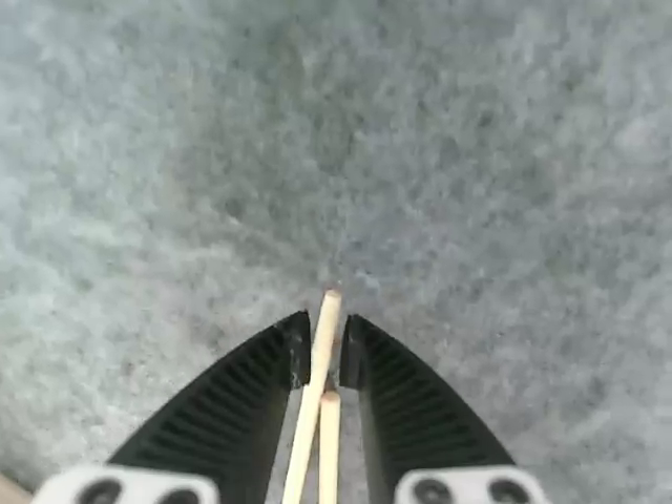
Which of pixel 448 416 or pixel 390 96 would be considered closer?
pixel 448 416

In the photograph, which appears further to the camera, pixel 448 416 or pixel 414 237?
pixel 414 237

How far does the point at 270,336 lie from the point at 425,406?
0.135 feet

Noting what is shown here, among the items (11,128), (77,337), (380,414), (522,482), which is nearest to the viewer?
(522,482)

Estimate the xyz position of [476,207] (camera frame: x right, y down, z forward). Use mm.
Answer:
(33, -12, 123)

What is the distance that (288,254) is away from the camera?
13.0 centimetres

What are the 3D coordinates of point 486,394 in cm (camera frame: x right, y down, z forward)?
(4.2, 4.3, 14.2)

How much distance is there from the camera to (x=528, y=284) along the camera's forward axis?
12.9 cm

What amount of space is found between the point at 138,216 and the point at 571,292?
11.9 centimetres

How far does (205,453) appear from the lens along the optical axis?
8.3cm

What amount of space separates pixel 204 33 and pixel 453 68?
58mm

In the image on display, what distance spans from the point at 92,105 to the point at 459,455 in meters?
0.114

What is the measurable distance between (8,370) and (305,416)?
0.317 ft

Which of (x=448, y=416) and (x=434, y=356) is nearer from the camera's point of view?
(x=448, y=416)

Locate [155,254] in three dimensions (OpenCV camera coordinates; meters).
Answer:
(-0.053, 0.001, 0.132)

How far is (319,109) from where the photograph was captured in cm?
11.5

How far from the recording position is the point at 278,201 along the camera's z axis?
12.4 cm

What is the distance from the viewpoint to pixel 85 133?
120 mm

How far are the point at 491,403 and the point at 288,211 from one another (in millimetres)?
84

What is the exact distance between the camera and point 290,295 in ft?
0.444

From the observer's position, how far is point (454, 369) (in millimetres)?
140

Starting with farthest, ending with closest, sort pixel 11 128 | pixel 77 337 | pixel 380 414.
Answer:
pixel 77 337 > pixel 11 128 > pixel 380 414

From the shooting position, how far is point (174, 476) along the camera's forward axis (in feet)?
0.249
